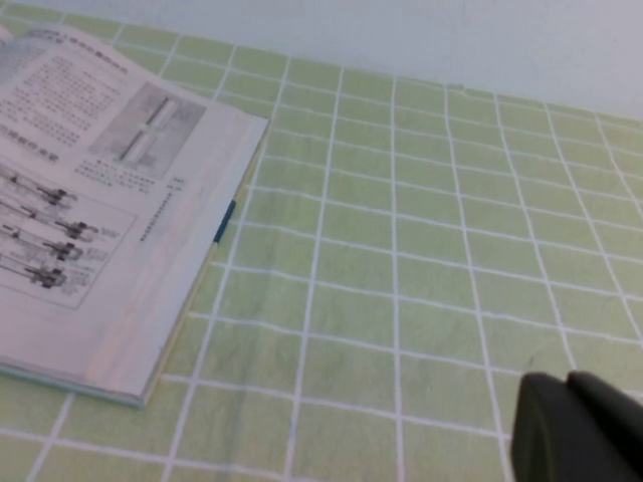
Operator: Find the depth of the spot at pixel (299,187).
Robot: 0.407 metres.
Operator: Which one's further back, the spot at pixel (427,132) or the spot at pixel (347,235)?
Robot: The spot at pixel (427,132).
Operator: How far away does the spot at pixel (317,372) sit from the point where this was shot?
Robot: 0.296 metres.
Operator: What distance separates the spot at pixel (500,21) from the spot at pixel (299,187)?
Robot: 0.256 metres.
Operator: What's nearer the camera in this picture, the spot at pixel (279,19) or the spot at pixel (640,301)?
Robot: The spot at pixel (640,301).
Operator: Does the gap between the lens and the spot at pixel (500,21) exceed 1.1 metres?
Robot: No.
